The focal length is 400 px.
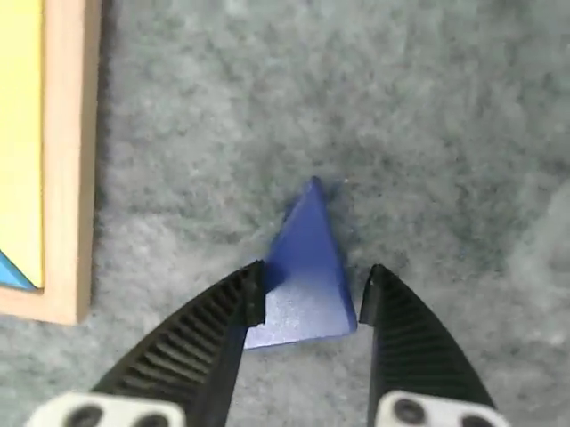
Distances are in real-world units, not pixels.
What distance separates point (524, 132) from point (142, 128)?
0.108m

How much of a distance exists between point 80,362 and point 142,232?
0.199ft

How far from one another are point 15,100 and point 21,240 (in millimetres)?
43

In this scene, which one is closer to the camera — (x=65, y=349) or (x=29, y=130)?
(x=29, y=130)

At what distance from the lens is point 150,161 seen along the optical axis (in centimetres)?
12.3

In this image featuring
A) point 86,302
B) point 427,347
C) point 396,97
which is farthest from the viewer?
point 86,302

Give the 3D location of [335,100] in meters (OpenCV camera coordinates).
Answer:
(0.015, -0.030, 0.113)

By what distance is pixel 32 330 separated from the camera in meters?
0.147

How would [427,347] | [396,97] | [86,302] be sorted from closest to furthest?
[427,347]
[396,97]
[86,302]

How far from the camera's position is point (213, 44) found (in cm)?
11.0

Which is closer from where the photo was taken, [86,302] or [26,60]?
[26,60]

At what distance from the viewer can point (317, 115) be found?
115mm

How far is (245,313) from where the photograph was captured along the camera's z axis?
0.113 meters

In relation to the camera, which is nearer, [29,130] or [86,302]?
[29,130]

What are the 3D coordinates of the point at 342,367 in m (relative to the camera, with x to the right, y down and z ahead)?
(0.022, 0.056, 0.143)

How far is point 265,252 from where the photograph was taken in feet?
0.427

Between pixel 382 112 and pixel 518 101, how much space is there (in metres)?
0.036

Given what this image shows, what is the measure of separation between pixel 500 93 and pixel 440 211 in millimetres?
36

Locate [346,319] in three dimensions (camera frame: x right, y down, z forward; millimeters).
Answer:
(20, 34, 123)

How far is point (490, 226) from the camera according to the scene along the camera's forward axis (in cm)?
12.2

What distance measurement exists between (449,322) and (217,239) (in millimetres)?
81

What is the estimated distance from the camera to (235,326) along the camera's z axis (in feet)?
0.340

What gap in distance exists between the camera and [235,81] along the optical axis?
0.369 ft
